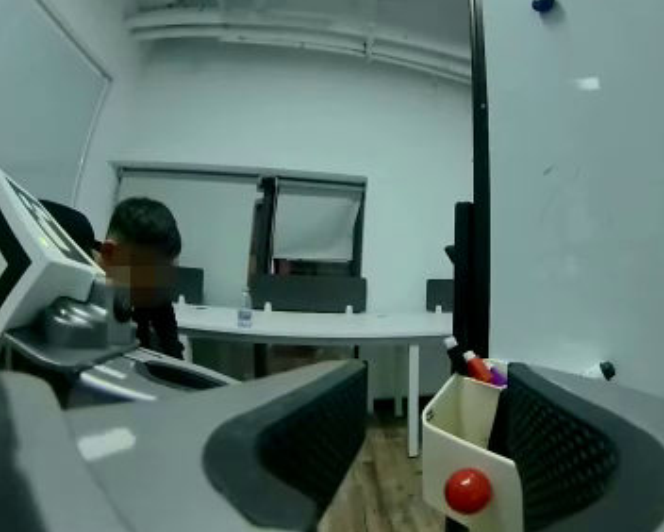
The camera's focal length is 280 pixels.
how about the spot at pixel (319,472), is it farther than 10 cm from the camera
Nope

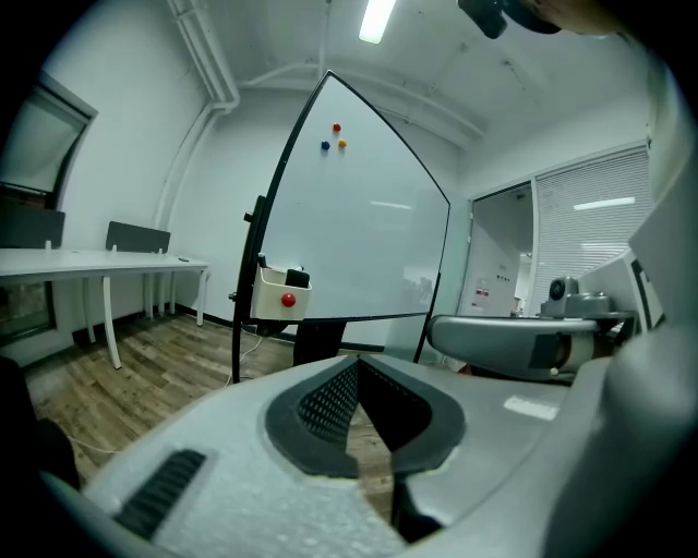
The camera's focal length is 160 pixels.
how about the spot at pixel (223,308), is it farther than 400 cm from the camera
Nope

